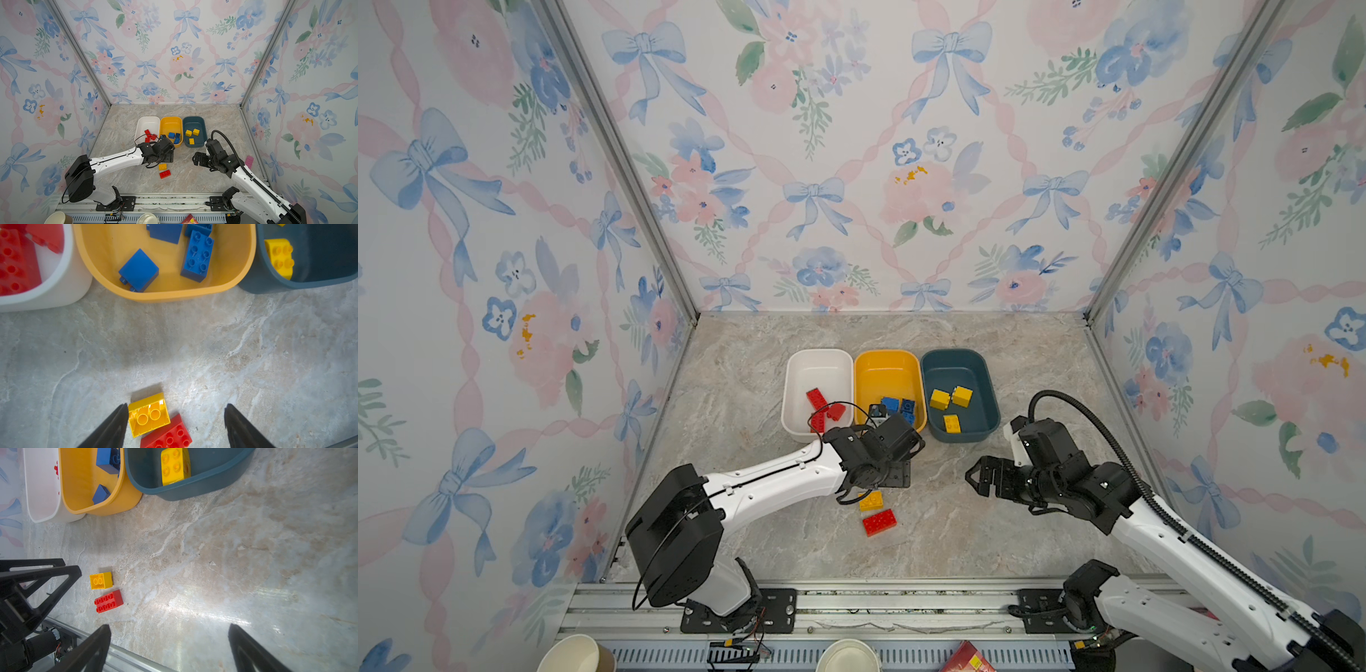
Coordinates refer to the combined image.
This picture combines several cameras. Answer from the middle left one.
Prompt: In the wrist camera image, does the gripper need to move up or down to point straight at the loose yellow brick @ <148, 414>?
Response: Down.

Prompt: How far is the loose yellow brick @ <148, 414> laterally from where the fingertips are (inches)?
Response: 1.3 inches to the left.

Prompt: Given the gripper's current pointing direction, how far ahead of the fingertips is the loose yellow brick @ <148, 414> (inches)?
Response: 1.6 inches.

